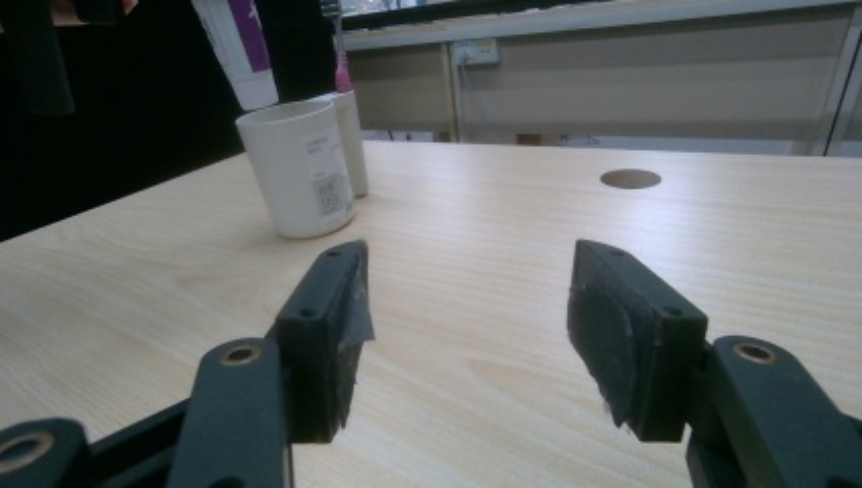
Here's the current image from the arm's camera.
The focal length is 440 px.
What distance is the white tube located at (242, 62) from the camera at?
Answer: The white tube located at (242, 62) has a depth from the camera of 29.6 centimeters.
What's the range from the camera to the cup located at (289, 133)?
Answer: The depth of the cup located at (289, 133) is 31.7 centimeters.
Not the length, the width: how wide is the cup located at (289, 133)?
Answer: A gripper closing on the cup located at (289, 133) needs an opening of about 6.9 centimeters.
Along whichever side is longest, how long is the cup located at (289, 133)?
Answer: Measured along its longest side, the cup located at (289, 133) is about 11.6 centimeters.
